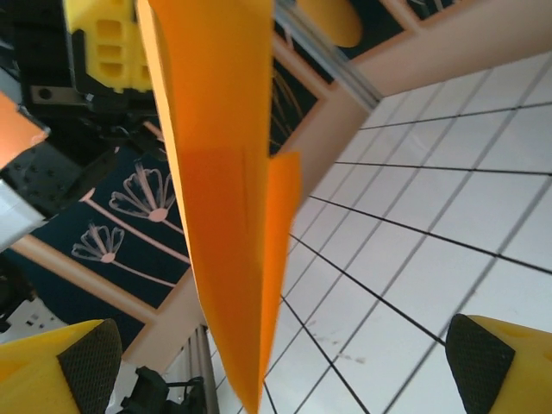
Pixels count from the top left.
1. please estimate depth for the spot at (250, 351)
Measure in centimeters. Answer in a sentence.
The spot at (250, 351) appears at a camera distance of 12.1 cm.
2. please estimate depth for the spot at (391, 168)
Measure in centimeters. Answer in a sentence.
The spot at (391, 168) appears at a camera distance of 58.8 cm.
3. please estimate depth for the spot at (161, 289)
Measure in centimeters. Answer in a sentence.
The spot at (161, 289) appears at a camera distance of 81.9 cm.
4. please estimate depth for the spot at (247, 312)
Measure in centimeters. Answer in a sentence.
The spot at (247, 312) appears at a camera distance of 11.7 cm.
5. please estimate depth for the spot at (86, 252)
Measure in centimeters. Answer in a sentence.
The spot at (86, 252) appears at a camera distance of 76.6 cm.
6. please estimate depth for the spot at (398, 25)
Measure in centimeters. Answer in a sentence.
The spot at (398, 25) appears at a camera distance of 61.9 cm.
